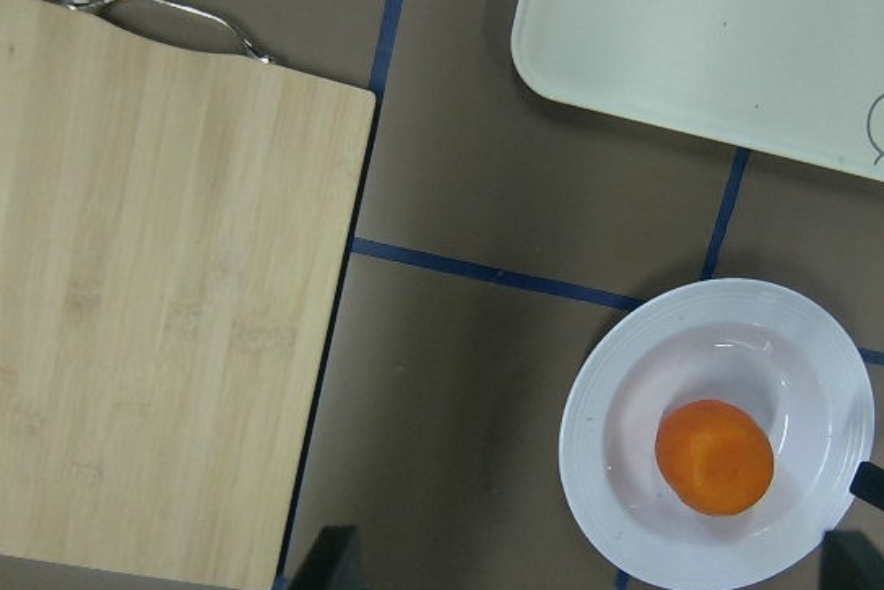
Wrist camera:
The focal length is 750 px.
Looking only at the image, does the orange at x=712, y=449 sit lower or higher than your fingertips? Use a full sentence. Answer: In the image, the orange at x=712, y=449 appears higher than the fingertips.
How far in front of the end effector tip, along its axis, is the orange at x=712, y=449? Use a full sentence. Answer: In the pointing direction, the distance still to close between the jaws and the orange at x=712, y=449 is 30.5 cm.
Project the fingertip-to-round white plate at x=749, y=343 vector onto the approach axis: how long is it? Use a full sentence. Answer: Projected onto the approach axis, the distance from the fingertips to the round white plate at x=749, y=343 comes to 35.7 cm.
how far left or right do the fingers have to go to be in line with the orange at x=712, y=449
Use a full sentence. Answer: Lining my fingers up with the orange at x=712, y=449 takes a sideways move of 10.5 cm right.
